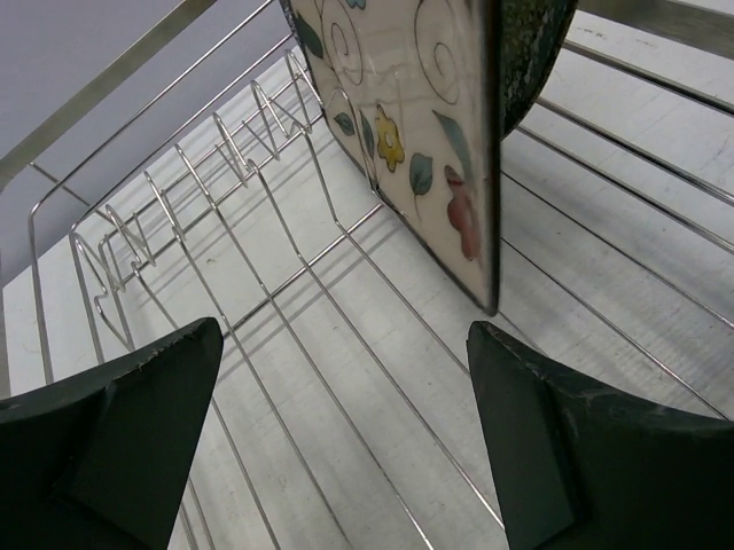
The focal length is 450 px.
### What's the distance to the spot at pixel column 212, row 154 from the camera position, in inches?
approx. 16.4 inches

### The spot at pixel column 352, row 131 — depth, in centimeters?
approx. 26.9 centimeters

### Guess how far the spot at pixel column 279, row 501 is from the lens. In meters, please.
approx. 0.243 meters

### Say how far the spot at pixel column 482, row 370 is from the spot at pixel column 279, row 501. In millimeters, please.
approx. 166 millimeters

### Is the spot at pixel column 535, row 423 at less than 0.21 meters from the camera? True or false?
true

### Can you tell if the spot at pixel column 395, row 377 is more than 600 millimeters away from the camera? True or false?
false

